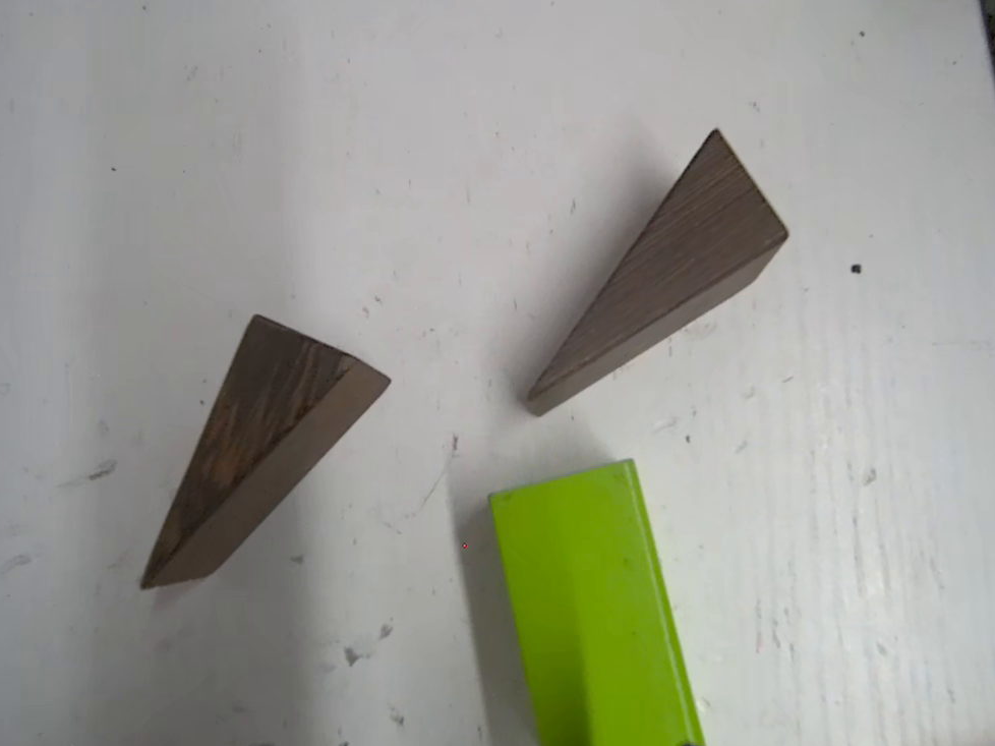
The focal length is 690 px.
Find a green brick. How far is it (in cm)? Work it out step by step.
Location: (574, 532)
Endpoints: (525, 668), (676, 636)
Span in the image = √((676 − 525)² + (668 − 636)²) = 154 px
Actual span ≈ 2.9 cm
Distance from the camera = focal length × actual span ÷ span in the image = 690 × 2.9 ÷ 154 = 13.0 cm
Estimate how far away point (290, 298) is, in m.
0.18
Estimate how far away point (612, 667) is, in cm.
12.8
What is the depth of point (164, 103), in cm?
19.4
